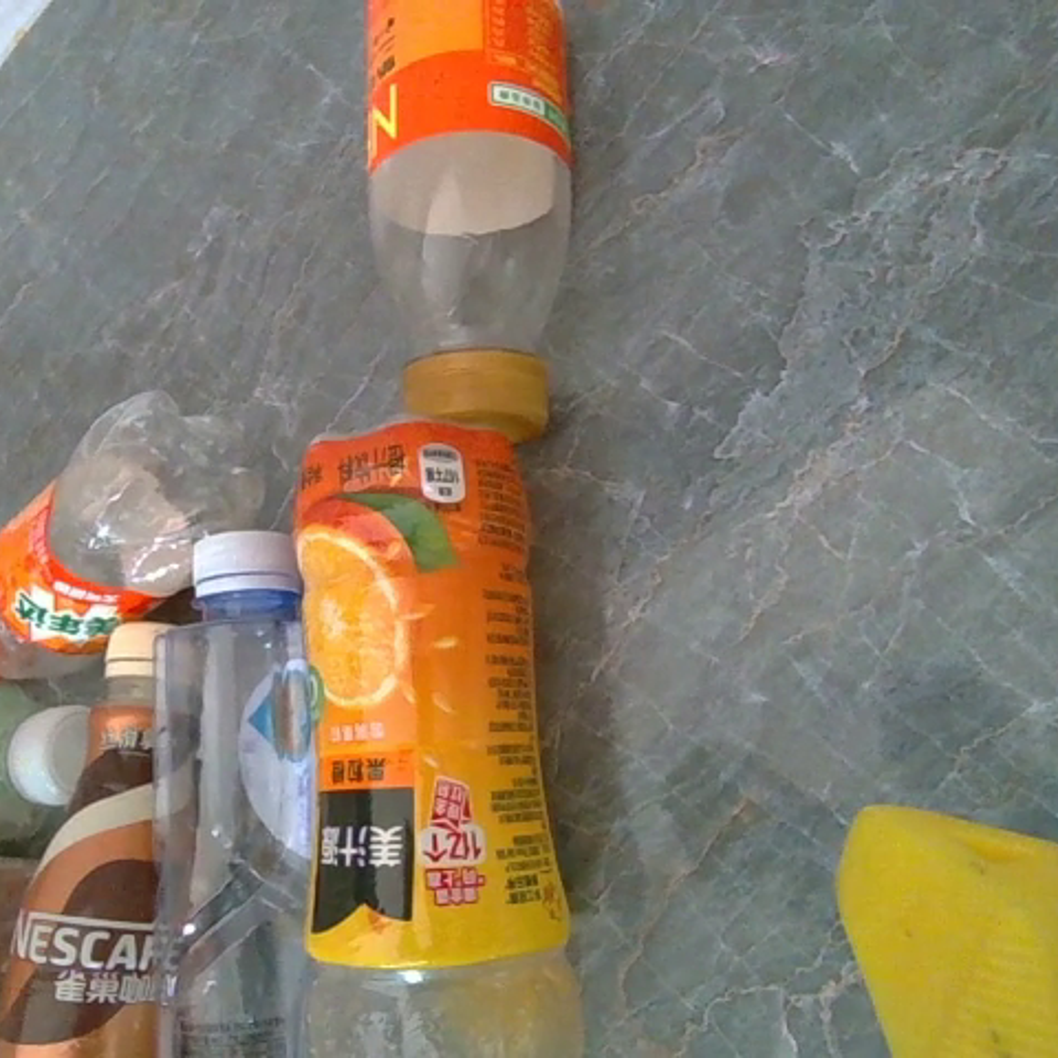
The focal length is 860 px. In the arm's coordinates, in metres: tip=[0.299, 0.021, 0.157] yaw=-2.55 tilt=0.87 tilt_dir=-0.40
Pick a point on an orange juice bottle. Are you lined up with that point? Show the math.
Orange juice bottle: pixel (411, 706)
Going straight down, the gripper lands at: (724, 783)
Error right in the image ≈ -0.054 m
Error up in the image ≈ 0.018 m
Image right, in the arm's axes = (cos(yaw), sin(yaw)) = (cos(-2.55), sin(-2.55)) = (-0.830, -0.558)
Image up, in the arm's axes = (-sin(yaw), cos(yaw)) = (0.558, -0.830)
Move = error right × image right + error up × image up = -0.054 × (-0.830, -0.558) + 0.018 × (0.558, -0.830) = (0.055, 0.015) m
Goal = tip + move = (0.299, 0.021) + (0.055, 0.015) = (0.354, 0.036) m
Distance to move = √(0.055² + 0.015²) = 0.057 m
Lined up (within 0.02 m)? 0.057 ≥ 0.02, so no
